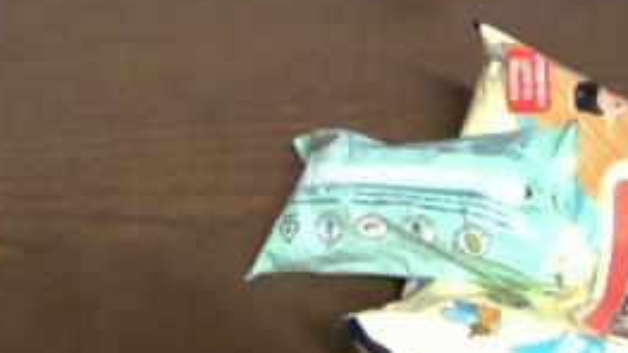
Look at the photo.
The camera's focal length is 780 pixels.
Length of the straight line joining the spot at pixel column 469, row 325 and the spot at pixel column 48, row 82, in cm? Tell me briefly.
~26.5 cm
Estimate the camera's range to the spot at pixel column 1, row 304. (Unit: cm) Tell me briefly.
It's about 31.5 cm away.
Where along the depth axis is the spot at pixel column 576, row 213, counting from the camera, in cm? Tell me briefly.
It's about 29.6 cm away.
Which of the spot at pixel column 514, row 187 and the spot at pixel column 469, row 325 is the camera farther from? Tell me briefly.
It would be the spot at pixel column 514, row 187.
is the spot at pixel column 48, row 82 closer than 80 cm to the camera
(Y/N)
Y
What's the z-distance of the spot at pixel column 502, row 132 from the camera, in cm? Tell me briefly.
32.4 cm or so.
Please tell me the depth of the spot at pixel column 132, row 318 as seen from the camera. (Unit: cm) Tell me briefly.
Roughly 31.6 cm from the viewpoint.
